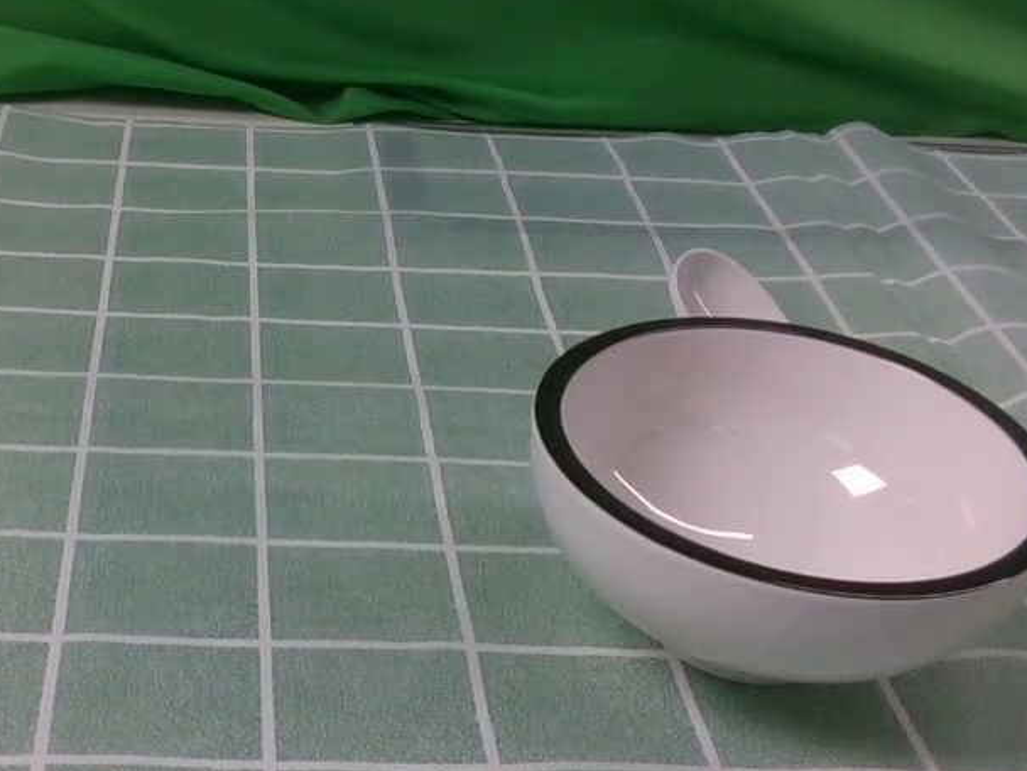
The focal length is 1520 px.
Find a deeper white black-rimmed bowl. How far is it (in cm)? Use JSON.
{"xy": [794, 501], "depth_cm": 37.2}
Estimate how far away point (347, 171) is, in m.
0.574
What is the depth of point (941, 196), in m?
0.581
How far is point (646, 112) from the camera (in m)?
0.623
